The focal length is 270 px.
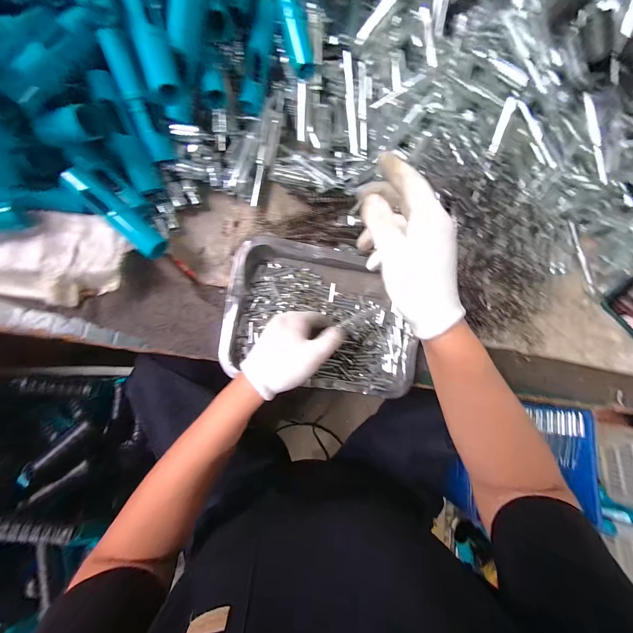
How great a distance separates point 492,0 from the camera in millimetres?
372

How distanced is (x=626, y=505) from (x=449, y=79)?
136.7cm

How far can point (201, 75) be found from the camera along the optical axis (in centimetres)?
31.3

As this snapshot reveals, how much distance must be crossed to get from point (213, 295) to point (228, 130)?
22.9 centimetres

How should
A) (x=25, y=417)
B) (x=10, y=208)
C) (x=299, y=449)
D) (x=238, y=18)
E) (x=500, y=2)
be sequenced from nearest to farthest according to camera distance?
(x=10, y=208), (x=238, y=18), (x=500, y=2), (x=25, y=417), (x=299, y=449)

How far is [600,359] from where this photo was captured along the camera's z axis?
0.447m

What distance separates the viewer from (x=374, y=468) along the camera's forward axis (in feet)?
1.659

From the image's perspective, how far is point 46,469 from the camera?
1.310ft

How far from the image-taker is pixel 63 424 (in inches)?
18.04

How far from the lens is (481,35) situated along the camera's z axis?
39.1 cm

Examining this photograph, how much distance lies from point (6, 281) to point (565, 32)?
768mm

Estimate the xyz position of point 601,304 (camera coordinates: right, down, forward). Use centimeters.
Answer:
(49.5, -2.1, 46.2)

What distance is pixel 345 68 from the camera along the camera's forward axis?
0.378 meters

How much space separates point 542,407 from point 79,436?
0.991m

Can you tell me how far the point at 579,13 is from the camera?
36.1 cm

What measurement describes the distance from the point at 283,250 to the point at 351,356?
17.3cm

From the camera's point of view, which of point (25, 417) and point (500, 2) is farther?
point (25, 417)

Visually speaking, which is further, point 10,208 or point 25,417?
point 25,417

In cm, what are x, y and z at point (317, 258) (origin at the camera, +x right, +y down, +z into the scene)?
(0.1, -7.8, 35.6)

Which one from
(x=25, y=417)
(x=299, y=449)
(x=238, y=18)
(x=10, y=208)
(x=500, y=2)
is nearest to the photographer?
(x=10, y=208)

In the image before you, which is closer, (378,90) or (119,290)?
(119,290)

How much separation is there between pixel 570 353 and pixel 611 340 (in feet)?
0.279

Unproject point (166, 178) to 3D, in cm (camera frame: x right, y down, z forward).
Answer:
(-19.7, -18.2, 35.0)
